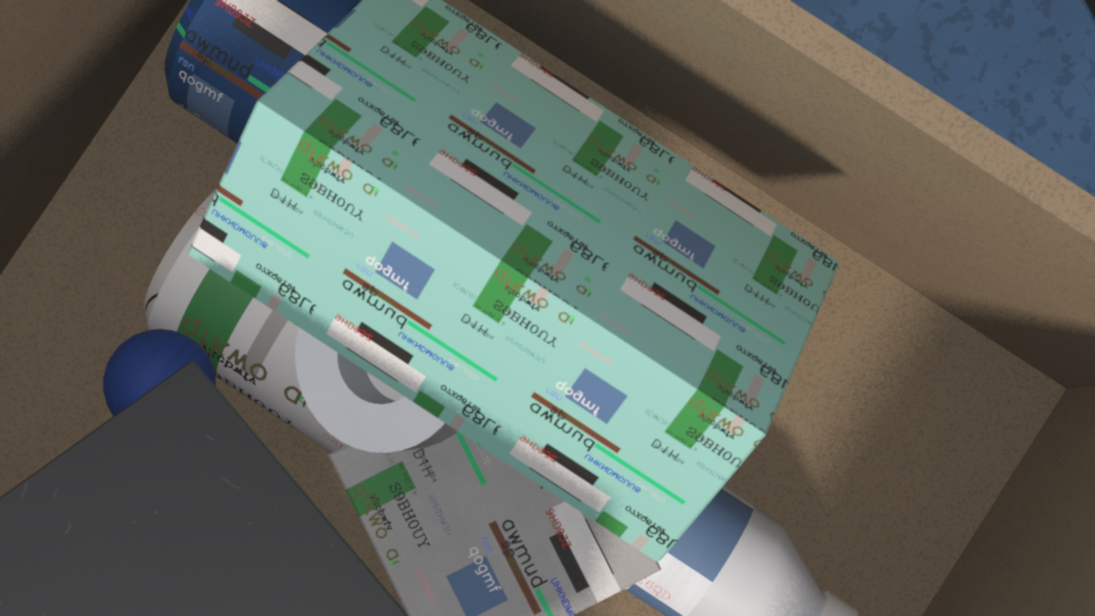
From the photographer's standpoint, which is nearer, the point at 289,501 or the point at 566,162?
the point at 289,501

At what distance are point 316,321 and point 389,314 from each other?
0.026 meters

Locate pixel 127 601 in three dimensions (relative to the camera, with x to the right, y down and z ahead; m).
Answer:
(-0.111, 0.078, 0.489)

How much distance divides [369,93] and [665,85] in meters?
0.160

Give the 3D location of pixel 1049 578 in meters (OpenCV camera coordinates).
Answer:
(0.163, 0.088, 0.600)

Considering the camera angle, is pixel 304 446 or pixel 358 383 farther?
pixel 304 446

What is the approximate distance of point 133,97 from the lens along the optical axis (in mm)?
739

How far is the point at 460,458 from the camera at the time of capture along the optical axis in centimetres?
62.7

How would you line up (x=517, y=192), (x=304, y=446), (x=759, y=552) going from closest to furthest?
(x=517, y=192) → (x=759, y=552) → (x=304, y=446)

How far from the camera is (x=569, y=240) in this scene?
1.752 ft

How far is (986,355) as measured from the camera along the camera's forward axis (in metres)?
0.732

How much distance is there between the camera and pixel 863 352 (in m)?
0.732

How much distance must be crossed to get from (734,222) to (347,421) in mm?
143

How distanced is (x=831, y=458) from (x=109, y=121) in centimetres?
31.7

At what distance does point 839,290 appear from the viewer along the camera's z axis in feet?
2.408

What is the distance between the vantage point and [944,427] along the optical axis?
2.396ft

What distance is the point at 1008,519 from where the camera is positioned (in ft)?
2.272

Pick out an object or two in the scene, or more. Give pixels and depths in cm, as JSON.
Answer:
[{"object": "box", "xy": [517, 263], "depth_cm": 51.7}]
